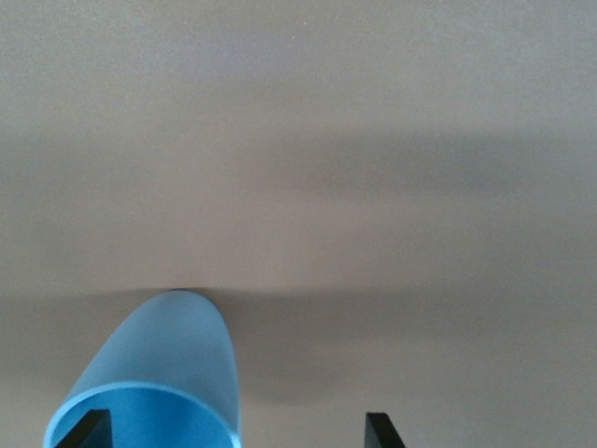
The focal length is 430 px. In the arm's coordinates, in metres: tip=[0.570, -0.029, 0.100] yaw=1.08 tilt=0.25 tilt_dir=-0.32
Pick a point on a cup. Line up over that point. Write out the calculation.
Cup: at (162, 374)
Spot straight below the gripper: (243, 303)
Error right in the image ≈ -0.030 m
Error up in the image ≈ 0.016 m, after correcting for the viewing angle (in raw pixels, the point is below the landing spot)
Image right, in the arm's axes = (cos(yaw), sin(yaw)) = (cos(1.08), sin(1.08)) = (0.471, 0.882)
Image up, in the arm's axes = (-sin(yaw), cos(yaw)) = (-0.882, 0.471)
Move = error right × image right + error up × image up = -0.030 × (0.471, 0.882) + 0.016 × (-0.882, 0.471) = (-0.028, -0.019) m
Target = tip + move = (0.570, -0.029) + (-0.028, -0.019) = (0.542, -0.048) m
Distance to move = √((-0.028)² + (-0.019)²) = 0.034 m
Lined up to begin with (within 0.02 m)? 0.034 ≥ 0.02, so no
